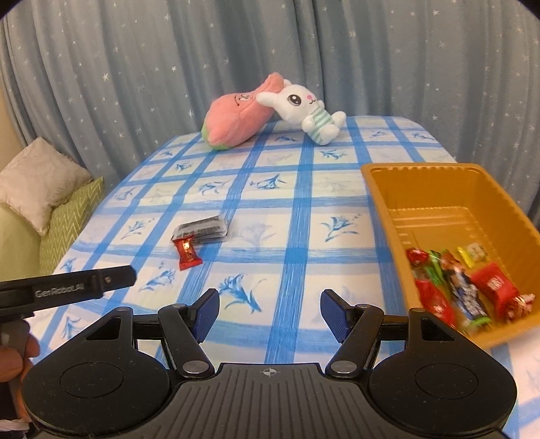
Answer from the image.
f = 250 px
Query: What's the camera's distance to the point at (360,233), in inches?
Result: 12.4 inches
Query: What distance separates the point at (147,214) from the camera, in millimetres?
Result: 443 millimetres
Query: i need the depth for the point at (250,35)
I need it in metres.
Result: 0.630 metres
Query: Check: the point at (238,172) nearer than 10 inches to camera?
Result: No
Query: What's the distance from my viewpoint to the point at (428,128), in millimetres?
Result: 673 millimetres
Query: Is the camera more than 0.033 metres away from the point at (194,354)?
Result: Yes
